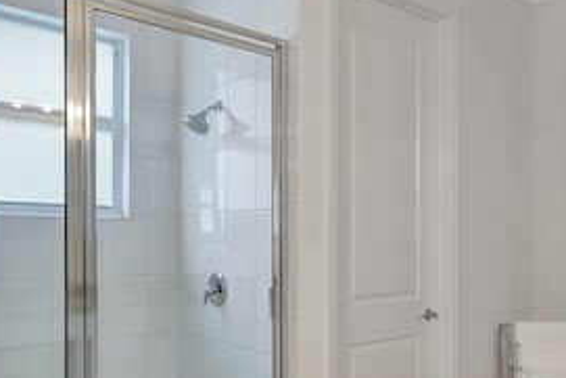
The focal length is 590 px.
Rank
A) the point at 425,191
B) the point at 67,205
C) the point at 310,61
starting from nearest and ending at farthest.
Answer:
1. the point at 67,205
2. the point at 310,61
3. the point at 425,191

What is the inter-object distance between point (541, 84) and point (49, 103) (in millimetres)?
2526

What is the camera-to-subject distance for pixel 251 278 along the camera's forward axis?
2.36 metres

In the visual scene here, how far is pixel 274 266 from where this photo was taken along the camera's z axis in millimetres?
2298

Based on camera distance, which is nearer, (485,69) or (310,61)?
(310,61)

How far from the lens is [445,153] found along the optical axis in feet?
9.16

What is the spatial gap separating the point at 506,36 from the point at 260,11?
147 centimetres

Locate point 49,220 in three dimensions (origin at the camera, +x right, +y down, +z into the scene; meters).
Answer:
(-0.77, 0.12, 2.04)

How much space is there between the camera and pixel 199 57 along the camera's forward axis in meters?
2.38

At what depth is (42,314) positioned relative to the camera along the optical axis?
2083mm

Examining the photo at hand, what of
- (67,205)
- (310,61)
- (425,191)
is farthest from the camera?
(425,191)

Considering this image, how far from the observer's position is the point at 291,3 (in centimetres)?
233

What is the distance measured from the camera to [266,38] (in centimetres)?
234

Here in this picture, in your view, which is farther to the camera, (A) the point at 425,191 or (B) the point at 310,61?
(A) the point at 425,191

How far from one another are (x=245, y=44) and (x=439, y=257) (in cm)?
131

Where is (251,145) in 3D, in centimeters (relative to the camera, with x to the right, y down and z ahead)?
(-11, -17, 243)

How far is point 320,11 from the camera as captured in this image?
236 centimetres

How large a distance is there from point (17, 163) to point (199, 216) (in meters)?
0.69

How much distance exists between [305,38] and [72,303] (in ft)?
4.18

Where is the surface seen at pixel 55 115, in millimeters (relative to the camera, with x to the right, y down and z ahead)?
(-732, -226, 2041)

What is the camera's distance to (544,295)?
312 centimetres

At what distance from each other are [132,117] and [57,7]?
462 mm

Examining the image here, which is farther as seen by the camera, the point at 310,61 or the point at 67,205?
the point at 310,61
